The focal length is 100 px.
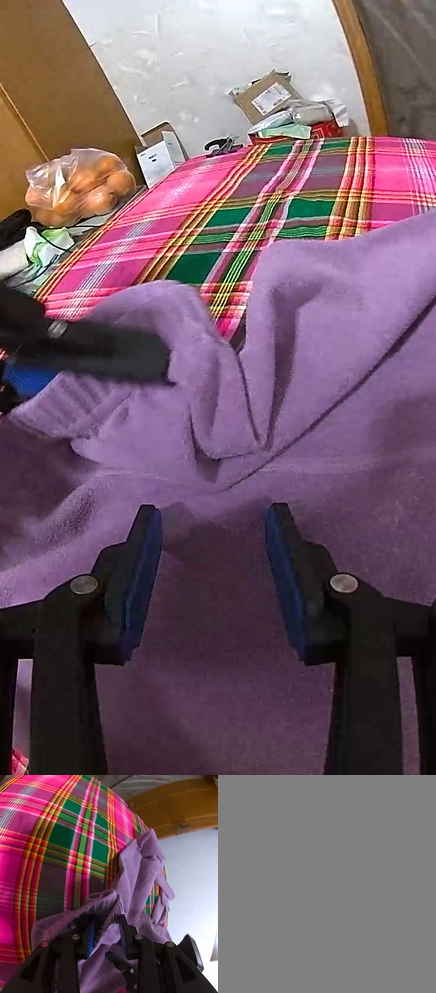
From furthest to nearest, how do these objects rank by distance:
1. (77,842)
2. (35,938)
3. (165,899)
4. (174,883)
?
(174,883), (165,899), (77,842), (35,938)

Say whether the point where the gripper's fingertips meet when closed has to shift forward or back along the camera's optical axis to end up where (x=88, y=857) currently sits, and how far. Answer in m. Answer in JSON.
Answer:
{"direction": "forward", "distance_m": 0.033}

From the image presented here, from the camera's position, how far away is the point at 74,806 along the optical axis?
150 millimetres

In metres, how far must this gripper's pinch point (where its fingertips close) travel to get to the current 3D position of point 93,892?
0.050

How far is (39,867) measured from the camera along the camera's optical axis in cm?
10.5

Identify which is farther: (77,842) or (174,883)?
(174,883)

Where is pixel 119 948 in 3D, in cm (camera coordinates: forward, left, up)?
(16.1, -1.8, -11.7)

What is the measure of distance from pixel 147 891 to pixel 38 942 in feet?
0.730

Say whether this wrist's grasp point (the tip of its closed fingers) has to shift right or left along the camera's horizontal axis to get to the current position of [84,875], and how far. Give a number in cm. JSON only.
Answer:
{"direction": "left", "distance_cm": 3.6}

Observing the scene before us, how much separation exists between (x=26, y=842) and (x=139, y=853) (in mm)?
250

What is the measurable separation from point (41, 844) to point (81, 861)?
2.63 inches

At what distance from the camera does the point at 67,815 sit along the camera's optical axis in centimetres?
13.9

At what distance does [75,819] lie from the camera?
15.0cm

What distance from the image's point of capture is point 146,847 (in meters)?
0.258

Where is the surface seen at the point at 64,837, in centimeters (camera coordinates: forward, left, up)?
(13.4, 6.6, 7.1)

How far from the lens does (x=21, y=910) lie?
8.2cm

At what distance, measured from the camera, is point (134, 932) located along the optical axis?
0.087 metres

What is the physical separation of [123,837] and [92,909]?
21.2cm

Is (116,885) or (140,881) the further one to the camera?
(140,881)

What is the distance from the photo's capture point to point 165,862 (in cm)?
106.0

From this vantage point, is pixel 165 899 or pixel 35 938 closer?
pixel 35 938

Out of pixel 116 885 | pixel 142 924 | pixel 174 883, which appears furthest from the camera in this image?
pixel 174 883

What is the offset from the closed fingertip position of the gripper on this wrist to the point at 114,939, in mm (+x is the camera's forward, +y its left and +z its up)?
(20, -9, -45)

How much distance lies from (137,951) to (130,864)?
0.182m

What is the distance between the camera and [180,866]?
3.013 ft

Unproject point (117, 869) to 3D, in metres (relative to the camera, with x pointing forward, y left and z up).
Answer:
(0.210, -0.018, 0.029)

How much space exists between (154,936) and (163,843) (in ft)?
4.010
